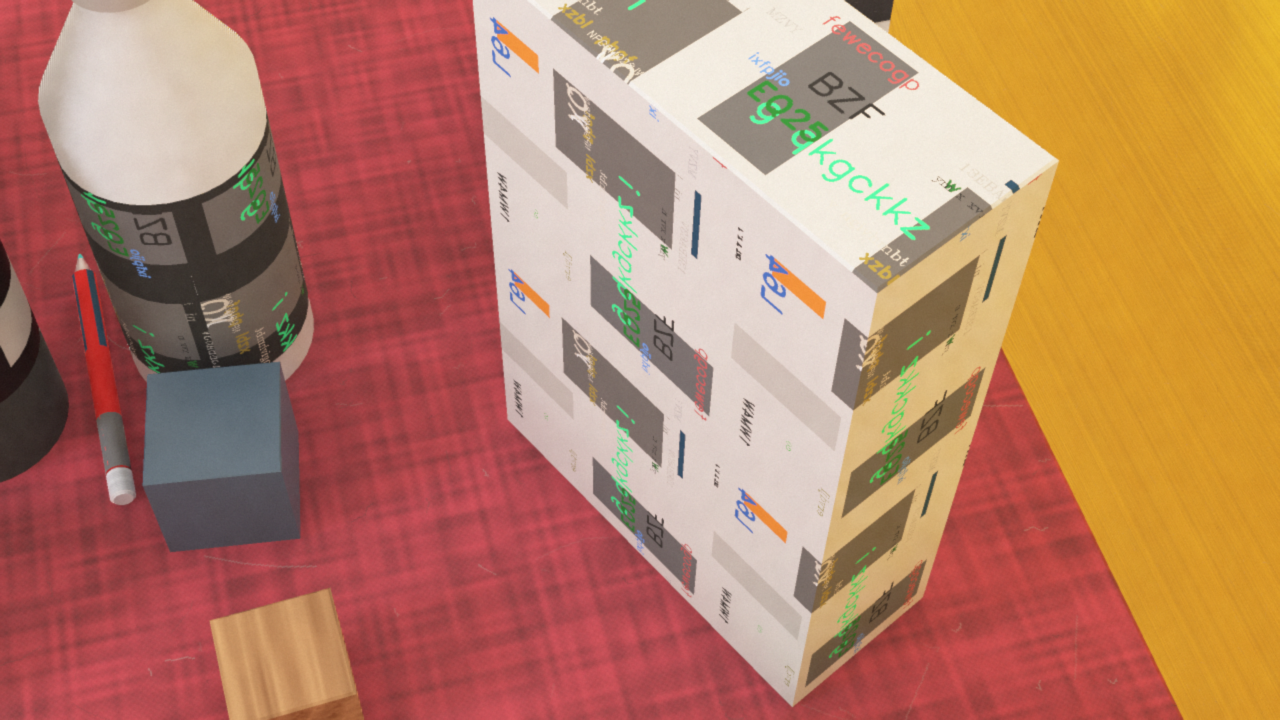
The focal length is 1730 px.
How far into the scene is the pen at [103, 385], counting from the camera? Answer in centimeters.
Maybe 62.5 cm.
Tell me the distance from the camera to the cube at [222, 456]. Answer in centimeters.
About 56.6 cm.
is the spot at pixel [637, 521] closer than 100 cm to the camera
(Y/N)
Y
